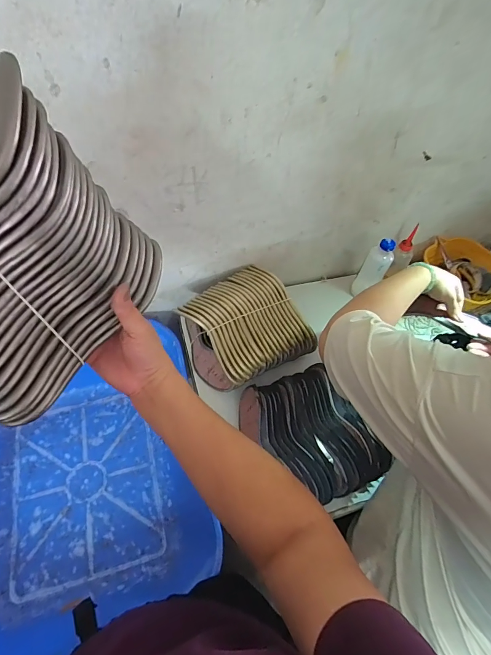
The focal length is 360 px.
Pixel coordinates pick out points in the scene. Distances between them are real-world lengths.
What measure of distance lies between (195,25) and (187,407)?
47.5 cm

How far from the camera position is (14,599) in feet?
2.206

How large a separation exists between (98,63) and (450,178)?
751 millimetres

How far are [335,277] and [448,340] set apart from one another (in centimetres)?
37.3

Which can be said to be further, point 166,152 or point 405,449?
point 166,152

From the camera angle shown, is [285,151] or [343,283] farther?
[343,283]

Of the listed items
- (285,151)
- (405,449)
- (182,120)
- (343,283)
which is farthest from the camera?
(343,283)

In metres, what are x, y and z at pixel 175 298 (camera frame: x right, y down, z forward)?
(-0.165, -0.069, 0.848)

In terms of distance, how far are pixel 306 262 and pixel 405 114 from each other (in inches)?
14.06

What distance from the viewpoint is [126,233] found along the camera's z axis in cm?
37.1

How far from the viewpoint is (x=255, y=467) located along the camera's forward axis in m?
0.367

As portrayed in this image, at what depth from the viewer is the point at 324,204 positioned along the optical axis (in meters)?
0.771

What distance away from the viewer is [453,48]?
0.571 m

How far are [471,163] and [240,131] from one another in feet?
1.829

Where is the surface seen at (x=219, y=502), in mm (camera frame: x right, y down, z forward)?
(-27, 179, 367)

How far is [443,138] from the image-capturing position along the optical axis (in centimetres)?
72.5

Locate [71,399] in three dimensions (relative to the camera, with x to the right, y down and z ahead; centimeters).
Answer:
(-42.9, 17.7, 88.5)

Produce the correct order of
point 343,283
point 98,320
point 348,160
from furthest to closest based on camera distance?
point 343,283 → point 348,160 → point 98,320

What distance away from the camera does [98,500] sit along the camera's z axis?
2.531ft

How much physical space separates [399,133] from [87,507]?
0.985 m

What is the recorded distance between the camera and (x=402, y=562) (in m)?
0.545

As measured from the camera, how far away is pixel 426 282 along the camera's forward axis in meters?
0.636

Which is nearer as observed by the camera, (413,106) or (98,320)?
(98,320)
